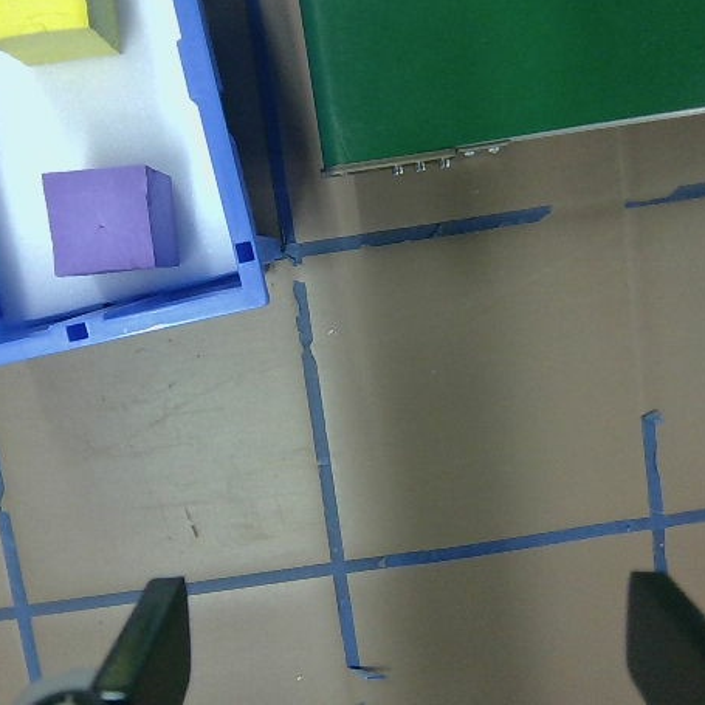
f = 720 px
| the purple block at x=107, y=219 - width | 0.074 meters |
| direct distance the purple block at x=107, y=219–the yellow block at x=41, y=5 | 0.123 meters |
